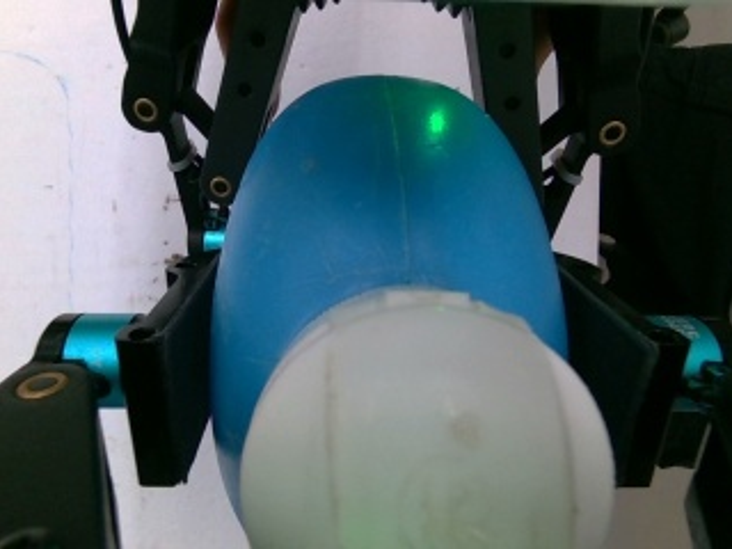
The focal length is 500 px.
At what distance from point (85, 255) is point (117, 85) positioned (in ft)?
0.318

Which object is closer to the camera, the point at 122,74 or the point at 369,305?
the point at 369,305

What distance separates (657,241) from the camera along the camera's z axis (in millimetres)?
412

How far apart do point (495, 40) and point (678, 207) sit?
354mm

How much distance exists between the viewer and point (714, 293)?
15.82 inches

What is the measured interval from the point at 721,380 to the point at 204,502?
0.280 metres

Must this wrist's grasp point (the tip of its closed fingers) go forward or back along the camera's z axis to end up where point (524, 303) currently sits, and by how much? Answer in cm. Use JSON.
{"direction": "back", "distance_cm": 3.4}

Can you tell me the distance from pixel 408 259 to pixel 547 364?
2.4cm

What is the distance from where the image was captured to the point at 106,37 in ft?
0.874

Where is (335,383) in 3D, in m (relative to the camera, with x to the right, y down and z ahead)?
(-0.004, 0.012, 0.056)

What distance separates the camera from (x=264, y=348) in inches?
2.94

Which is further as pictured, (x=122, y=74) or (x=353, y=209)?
(x=122, y=74)

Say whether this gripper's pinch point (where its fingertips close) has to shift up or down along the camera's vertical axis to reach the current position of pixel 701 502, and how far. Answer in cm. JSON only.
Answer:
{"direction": "down", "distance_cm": 2.3}

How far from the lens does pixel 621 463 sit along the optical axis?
82 mm

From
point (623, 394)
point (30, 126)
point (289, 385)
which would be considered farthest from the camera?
point (30, 126)

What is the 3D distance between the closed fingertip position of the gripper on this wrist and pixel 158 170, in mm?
208

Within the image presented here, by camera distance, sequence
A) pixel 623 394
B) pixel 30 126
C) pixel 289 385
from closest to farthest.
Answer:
pixel 289 385, pixel 623 394, pixel 30 126

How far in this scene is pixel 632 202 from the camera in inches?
16.32

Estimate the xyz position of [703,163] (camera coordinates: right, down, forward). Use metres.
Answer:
(0.257, -0.085, 0.393)

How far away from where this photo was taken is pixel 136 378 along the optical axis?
0.246ft

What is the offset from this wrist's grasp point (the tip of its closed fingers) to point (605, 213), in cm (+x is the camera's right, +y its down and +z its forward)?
(19.9, -5.9, 31.7)

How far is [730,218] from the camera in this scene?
0.391 meters

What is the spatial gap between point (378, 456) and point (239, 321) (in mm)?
35

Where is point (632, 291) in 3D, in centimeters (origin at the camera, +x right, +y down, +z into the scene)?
(22.7, 1.5, 43.9)

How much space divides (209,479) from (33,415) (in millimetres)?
247

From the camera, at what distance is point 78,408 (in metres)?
0.063

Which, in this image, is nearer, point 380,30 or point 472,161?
point 472,161
